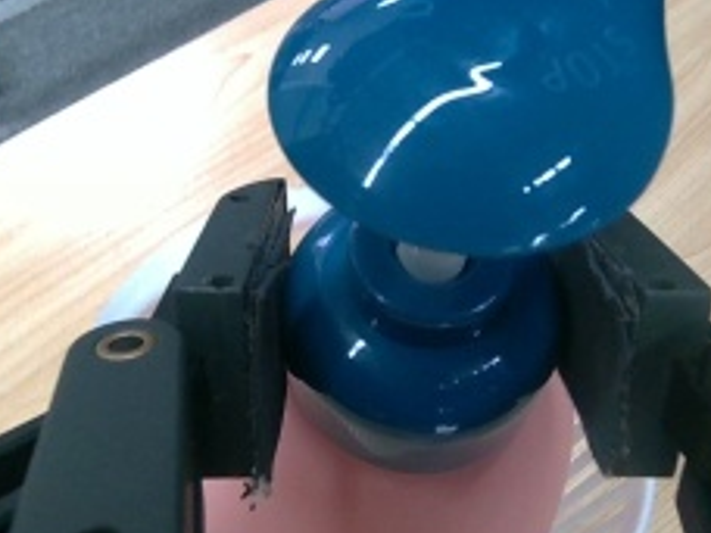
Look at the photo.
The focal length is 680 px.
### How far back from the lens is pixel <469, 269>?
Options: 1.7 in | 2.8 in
2.8 in

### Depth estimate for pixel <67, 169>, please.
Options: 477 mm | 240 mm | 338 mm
338 mm

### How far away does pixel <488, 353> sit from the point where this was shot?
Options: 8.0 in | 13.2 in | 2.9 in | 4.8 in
2.9 in

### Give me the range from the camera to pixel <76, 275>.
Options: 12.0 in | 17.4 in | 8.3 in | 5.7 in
12.0 in

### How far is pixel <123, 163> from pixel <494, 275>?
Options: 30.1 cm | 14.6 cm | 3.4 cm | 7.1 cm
30.1 cm

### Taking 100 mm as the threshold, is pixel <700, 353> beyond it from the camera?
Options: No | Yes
No

